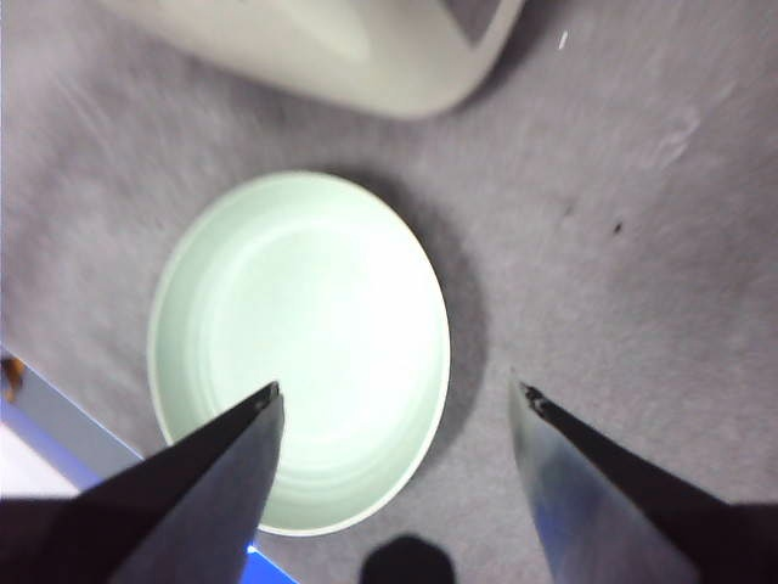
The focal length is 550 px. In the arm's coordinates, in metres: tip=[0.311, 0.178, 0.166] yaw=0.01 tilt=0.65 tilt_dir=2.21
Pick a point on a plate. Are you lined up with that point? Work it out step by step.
Plate: pixel (305, 305)
Going straight down, the gripper lands at: (523, 382)
Offset right in the image ≈ -0.130 m
Offset up in the image ≈ 0.043 m
Image right, in the arm's axes = (cos(yaw), sin(yaw)) = (cos(0.01), sin(0.01)) = (1.000, 0.010)
Image up, in the arm's axes = (-sin(yaw), cos(yaw)) = (-0.010, 1.000)
Move = offset right * image right + offset up * image up = -0.130 * (1.000, 0.010) + 0.043 * (-0.010, 1.000) = (-0.130, 0.042) m
Goal = tip + move = (0.311, 0.178) + (-0.130, 0.042) = (0.181, 0.220) m
Length of the move = sqrt((-0.130)^2 + 0.042^2) = 0.137 m
Lined up (within 0.02 m)? 0.137 >= 0.02, so no
